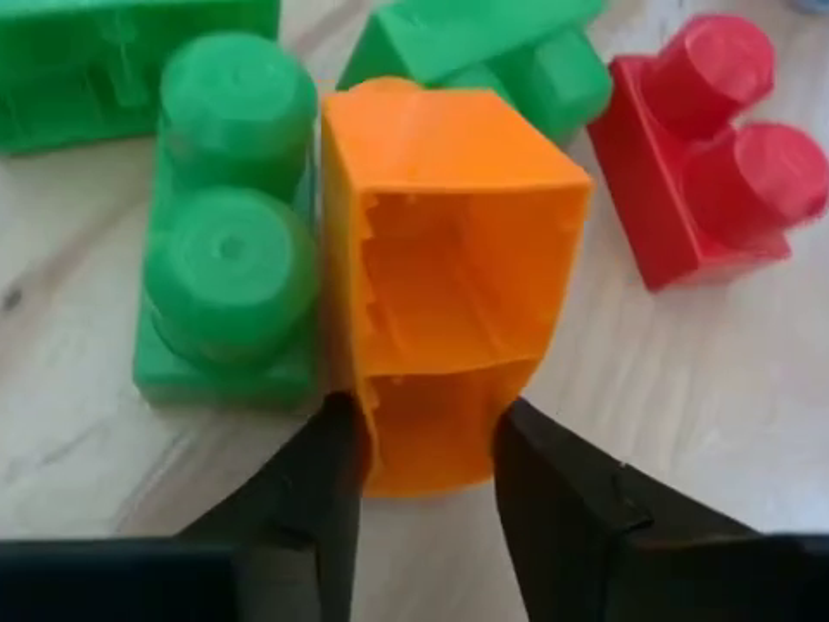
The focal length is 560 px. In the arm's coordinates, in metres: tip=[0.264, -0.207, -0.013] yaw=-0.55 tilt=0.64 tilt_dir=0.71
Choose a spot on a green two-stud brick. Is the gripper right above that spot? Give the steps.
Green two-stud brick: pixel (225, 260)
Going straight down, the gripper lands at: (418, 414)
Error right in the image ≈ -0.038 m
Error up in the image ≈ 0.019 m
Image right, in the arm's axes = (cos(yaw), sin(yaw)) = (cos(-0.55), sin(-0.55)) = (0.853, -0.523)
Image up, in the arm's axes = (-sin(yaw), cos(yaw)) = (0.523, 0.853)
Move = error right × image right + error up × image up = -0.038 × (0.853, -0.523) + 0.019 × (0.523, 0.853) = (-0.022, 0.036) m
New position = tip + move = (0.264, -0.207) + (-0.022, 0.036) = (0.242, -0.171) m
Length of the move = √((-0.022)² + 0.036²) = 0.042 m
Lined up (within 0.02 m)? 0.042 ≥ 0.02, so no
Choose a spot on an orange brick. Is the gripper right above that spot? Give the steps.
Orange brick: pixel (441, 275)
Going straight down, the gripper lands at: (418, 414)
Error right in the image ≈ -0.003 m
Error up in the image ≈ 0.022 m
Image right, in the arm's axes = (cos(yaw), sin(yaw)) = (cos(-0.55), sin(-0.55)) = (0.853, -0.523)
Image up, in the arm's axes = (-sin(yaw), cos(yaw)) = (0.523, 0.853)
Move = error right × image right + error up × image up = -0.003 × (0.853, -0.523) + 0.022 × (0.523, 0.853) = (0.009, 0.020) m
New position = tip + move = (0.264, -0.207) + (0.009, 0.020) = (0.273, -0.187) m
Length of the move = √(0.009² + 0.020²) = 0.022 m
Lined up (within 0.02 m)? 0.022 ≥ 0.02, so no
